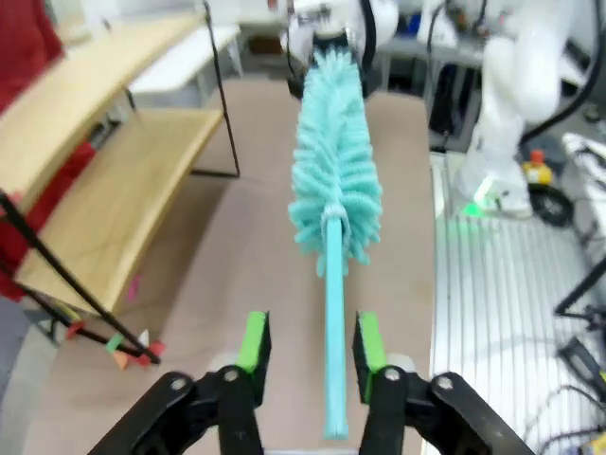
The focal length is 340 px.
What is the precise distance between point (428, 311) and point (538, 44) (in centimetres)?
52.2

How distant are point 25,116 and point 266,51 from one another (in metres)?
3.247

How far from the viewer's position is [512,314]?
2.106ft

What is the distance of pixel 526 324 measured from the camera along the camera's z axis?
625 millimetres

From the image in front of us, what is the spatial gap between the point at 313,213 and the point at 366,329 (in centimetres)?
12.2

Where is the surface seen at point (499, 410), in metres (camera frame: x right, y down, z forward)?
(0.358, 0.333, 0.520)

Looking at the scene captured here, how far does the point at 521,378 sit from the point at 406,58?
251.0cm

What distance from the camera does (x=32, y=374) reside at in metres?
1.205

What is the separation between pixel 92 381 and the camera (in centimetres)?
43.1

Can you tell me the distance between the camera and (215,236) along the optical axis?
0.603 m

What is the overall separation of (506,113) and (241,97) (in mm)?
677

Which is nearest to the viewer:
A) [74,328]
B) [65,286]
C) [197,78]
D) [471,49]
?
[65,286]

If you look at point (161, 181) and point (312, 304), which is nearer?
point (161, 181)

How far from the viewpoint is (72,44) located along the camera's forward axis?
1.677 meters

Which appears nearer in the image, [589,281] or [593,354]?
[589,281]

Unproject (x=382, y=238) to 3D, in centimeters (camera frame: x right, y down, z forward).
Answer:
(12.7, 0.8, 59.5)

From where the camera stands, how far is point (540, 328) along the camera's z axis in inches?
24.24

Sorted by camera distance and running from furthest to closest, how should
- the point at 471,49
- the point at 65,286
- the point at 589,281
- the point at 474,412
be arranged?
1. the point at 471,49
2. the point at 589,281
3. the point at 65,286
4. the point at 474,412

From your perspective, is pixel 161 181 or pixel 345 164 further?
pixel 161 181

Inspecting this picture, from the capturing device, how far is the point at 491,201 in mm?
789

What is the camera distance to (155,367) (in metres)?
0.454

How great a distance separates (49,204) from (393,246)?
664mm

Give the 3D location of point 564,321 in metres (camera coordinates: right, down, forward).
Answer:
(0.583, 0.201, 0.617)
